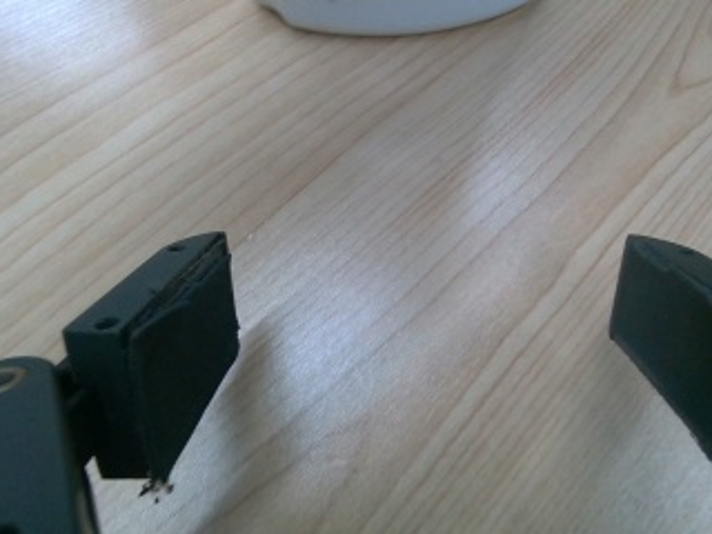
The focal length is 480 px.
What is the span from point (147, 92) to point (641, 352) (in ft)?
0.491

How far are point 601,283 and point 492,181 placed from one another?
0.040 metres

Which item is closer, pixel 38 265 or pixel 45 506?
pixel 45 506

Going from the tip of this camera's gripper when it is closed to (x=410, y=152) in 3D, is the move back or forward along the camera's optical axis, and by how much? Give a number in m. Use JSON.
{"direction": "forward", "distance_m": 0.028}

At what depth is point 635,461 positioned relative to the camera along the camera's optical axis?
100mm

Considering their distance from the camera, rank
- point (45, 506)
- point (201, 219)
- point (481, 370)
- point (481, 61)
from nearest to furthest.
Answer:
point (45, 506), point (481, 370), point (201, 219), point (481, 61)

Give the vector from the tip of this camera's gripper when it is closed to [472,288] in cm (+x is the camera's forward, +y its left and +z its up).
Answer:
(0.9, -1.1, -0.3)

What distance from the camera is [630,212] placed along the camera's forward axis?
127 mm

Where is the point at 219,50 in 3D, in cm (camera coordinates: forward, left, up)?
(15.8, 4.3, 6.9)

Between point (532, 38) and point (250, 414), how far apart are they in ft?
0.474

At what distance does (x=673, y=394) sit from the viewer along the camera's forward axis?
0.078 metres

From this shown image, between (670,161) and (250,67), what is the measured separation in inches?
5.14

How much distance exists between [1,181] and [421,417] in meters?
0.128

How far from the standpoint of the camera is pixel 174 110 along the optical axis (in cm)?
14.7

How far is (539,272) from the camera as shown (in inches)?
4.75

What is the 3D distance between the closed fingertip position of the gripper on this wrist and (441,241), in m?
0.018

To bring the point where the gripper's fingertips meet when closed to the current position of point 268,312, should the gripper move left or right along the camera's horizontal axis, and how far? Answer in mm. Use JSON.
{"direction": "left", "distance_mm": 40}

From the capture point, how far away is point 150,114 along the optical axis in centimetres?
14.7

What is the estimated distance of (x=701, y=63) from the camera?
15.0 centimetres

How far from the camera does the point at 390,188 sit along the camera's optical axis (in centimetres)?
13.3

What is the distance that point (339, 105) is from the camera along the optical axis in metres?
0.146

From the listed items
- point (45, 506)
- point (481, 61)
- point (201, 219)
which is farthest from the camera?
point (481, 61)

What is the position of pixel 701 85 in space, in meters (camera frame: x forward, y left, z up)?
(0.146, -0.112, 0.059)

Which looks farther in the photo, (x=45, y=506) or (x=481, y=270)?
(x=481, y=270)

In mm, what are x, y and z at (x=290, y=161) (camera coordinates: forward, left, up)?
(138, 18, 30)

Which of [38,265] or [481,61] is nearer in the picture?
[38,265]

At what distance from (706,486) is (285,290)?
0.342ft
